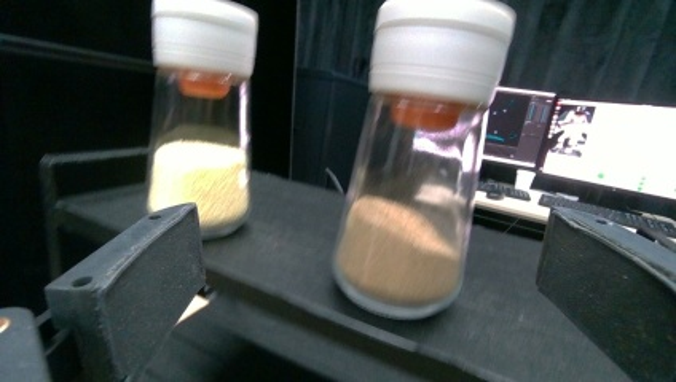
How far is the point at (407, 260) from me, looking through this camera, in cm? Tell me briefly.
Answer: The depth of the point at (407, 260) is 16.4 centimetres.
Please give distance of the point at (622, 46) from the point at (396, 214). In cm, please. Answer in a sentence.
Answer: Measured in 3D, the distance from the point at (622, 46) to the point at (396, 214) is 270.4 centimetres.
Camera distance of the point at (396, 214), in cm? Answer in a sentence.
Answer: The camera is separated from the point at (396, 214) by 16.4 centimetres.
Between the point at (407, 260) and the point at (90, 194), how far is it, in cm? Answer in a sentence.
Answer: Measured point to point, the point at (90, 194) and the point at (407, 260) are 22.8 centimetres apart.
Tell which is farther away: the point at (90, 194) or the point at (413, 300). Answer in a sentence.
Answer: Between the point at (413, 300) and the point at (90, 194), the one that lies farther from the camera is the point at (90, 194).
Depth of the point at (29, 231) from the viewer, in cm? Answer in a sentence.
Answer: The camera sees the point at (29, 231) at a depth of 93.7 centimetres.
What's the spatial distance between the point at (560, 37) and the point at (29, 231), in cm? Answer in a sentence.
Answer: The real-world distance between the point at (560, 37) and the point at (29, 231) is approximately 283.7 centimetres.
What's the range from the camera to the point at (622, 46), in cm? Answer in a sentence.
Answer: From the viewpoint of this photo, the point at (622, 46) is 207.9 centimetres away.
